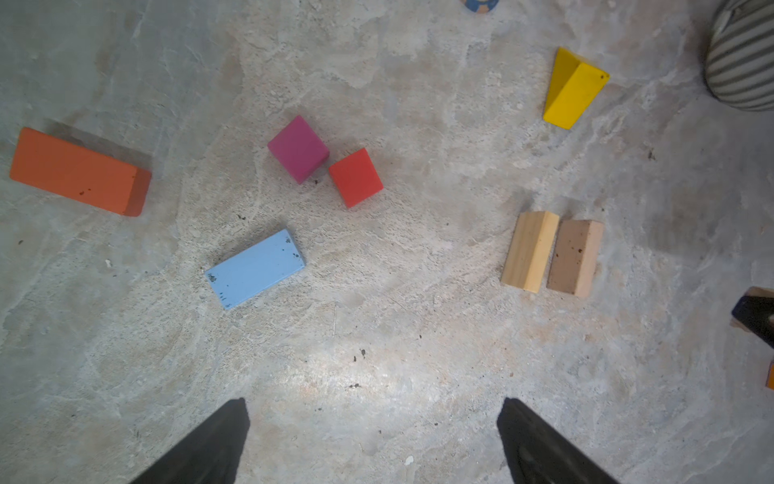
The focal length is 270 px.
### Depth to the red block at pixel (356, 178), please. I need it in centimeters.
Roughly 19.3cm.

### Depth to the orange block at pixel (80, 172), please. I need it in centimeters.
Roughly 16.3cm.

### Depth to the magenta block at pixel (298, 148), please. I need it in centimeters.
Roughly 18.4cm.

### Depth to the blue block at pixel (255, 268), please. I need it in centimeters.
Roughly 18.6cm.

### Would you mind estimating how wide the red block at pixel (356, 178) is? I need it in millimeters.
Roughly 31mm.

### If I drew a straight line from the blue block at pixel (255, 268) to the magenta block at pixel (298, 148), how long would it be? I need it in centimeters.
Roughly 8.2cm.

